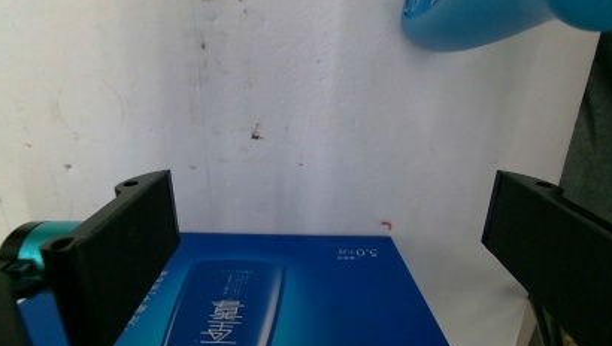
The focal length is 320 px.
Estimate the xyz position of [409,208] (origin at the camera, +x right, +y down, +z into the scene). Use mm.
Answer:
(88, 30, 277)

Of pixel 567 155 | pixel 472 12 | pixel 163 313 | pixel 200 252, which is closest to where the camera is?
pixel 472 12

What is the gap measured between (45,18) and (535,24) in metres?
0.298

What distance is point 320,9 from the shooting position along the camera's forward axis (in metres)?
0.230

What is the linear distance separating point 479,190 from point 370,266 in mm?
119

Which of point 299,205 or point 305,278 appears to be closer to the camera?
point 305,278

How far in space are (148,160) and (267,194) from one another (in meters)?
0.100

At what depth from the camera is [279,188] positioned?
26.8 cm

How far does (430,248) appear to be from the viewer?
28.9 cm

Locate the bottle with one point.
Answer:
(493,18)

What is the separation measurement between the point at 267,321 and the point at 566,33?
29.1 cm

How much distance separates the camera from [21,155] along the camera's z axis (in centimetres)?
25.3

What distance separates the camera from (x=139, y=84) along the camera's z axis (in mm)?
240

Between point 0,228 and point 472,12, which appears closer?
point 472,12

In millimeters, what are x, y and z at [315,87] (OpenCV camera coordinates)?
(7, -65, 245)

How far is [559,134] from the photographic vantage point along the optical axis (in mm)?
263

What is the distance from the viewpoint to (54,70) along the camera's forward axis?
0.772ft

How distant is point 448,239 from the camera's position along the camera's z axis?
0.941ft
